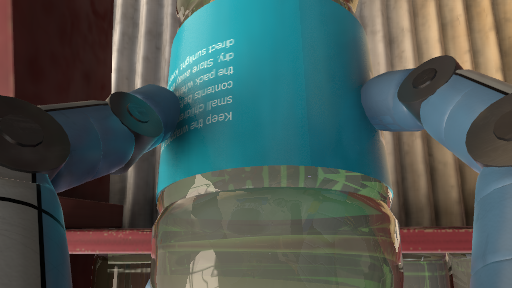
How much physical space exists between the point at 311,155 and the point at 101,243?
0.205 m

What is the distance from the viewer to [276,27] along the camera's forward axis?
0.366 feet

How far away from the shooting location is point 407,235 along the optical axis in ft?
0.784

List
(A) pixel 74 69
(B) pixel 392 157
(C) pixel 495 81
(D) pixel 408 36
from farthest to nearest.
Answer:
1. (D) pixel 408 36
2. (B) pixel 392 157
3. (A) pixel 74 69
4. (C) pixel 495 81

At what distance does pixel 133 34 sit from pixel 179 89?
1.289 feet

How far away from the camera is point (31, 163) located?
0.061 metres

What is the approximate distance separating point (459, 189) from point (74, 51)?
40.7cm

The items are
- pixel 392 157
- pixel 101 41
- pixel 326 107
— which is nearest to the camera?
pixel 326 107

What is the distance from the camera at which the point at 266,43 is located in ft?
0.358

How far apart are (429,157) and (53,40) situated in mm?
392

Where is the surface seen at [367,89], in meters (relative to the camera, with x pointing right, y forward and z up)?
(0.034, 0.111, 0.017)

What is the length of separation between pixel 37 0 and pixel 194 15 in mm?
214

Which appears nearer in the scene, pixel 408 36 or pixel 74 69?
pixel 74 69

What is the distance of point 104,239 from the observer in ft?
0.819

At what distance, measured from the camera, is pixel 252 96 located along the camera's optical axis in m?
0.102

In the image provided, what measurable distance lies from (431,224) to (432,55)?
19.5 centimetres

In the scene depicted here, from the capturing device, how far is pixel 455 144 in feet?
0.249

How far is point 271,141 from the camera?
9.6cm

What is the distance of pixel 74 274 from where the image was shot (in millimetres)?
317

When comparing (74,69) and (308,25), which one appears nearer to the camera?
(308,25)

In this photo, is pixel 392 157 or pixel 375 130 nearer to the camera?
pixel 375 130

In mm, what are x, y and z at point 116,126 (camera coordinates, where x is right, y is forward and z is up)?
(-32, 85, 4)

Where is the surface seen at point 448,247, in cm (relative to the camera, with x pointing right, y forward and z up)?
(12.4, 23.6, -6.7)
